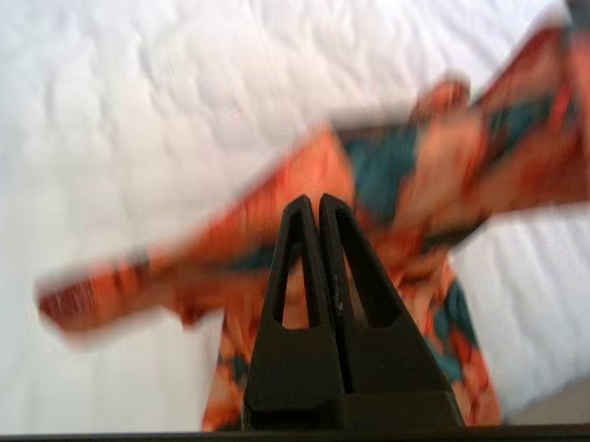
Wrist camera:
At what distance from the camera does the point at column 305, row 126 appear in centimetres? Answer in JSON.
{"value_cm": 51.9}
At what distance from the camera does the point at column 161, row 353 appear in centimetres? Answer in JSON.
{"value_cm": 42.4}
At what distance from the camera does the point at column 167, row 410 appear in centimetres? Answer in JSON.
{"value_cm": 40.9}
